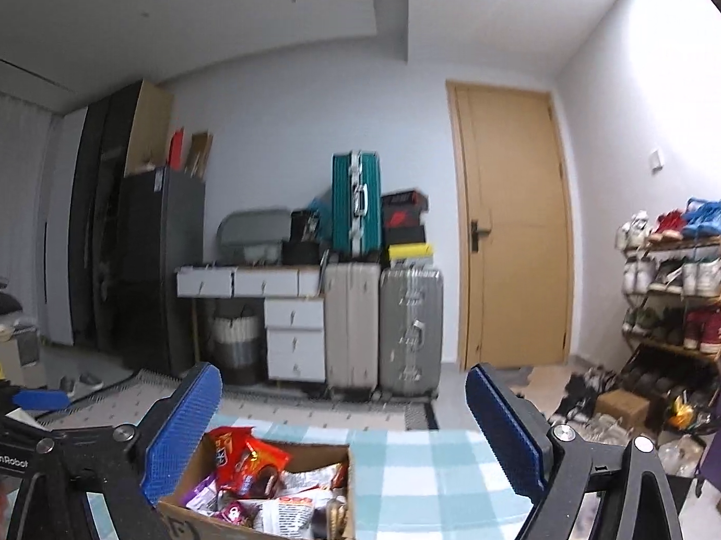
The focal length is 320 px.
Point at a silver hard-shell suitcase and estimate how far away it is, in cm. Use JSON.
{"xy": [411, 292], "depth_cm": 189.8}
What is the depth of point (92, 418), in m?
1.30
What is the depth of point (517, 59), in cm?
208.9
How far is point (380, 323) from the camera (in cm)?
197.0
